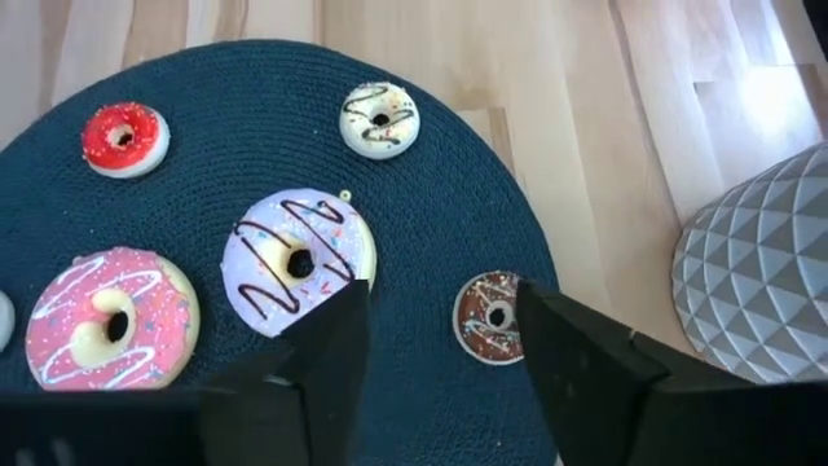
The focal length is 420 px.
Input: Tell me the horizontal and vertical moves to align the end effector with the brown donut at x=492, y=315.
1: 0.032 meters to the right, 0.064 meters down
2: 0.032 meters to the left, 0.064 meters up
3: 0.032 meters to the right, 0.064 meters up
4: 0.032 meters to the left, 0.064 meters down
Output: 1
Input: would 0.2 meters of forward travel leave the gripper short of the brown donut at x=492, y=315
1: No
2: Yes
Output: 1
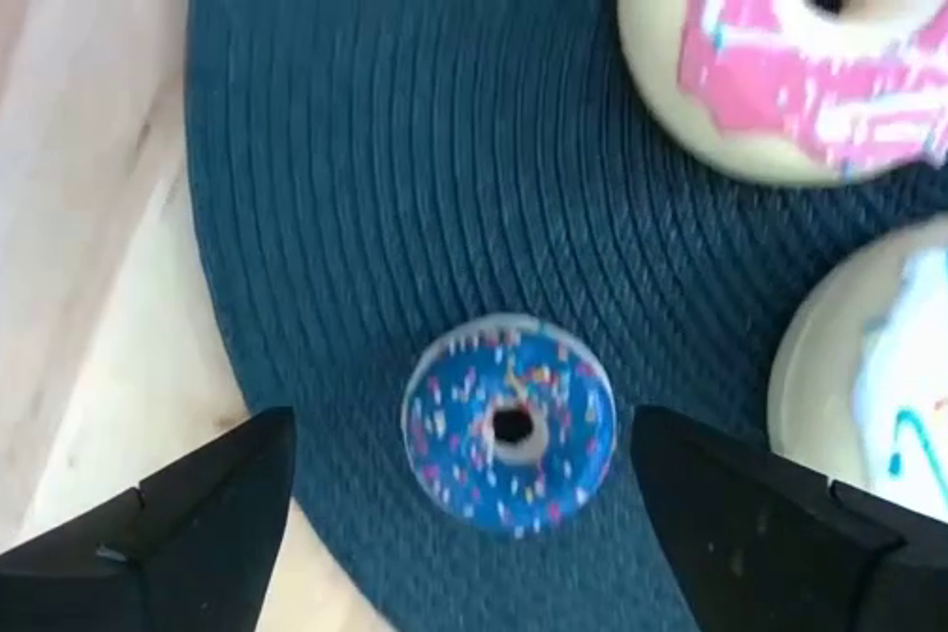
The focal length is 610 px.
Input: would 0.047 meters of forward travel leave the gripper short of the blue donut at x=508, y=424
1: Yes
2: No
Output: 2
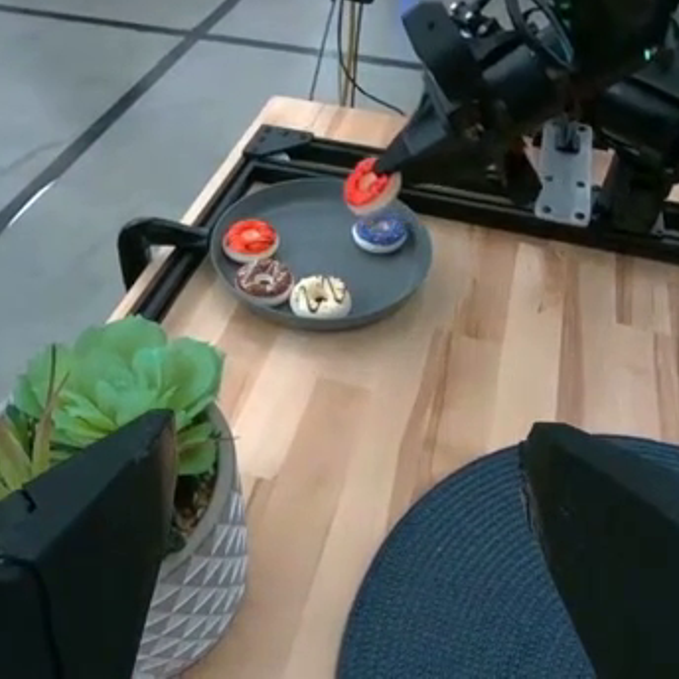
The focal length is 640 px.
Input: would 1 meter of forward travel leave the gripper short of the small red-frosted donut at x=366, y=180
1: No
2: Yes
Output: 1
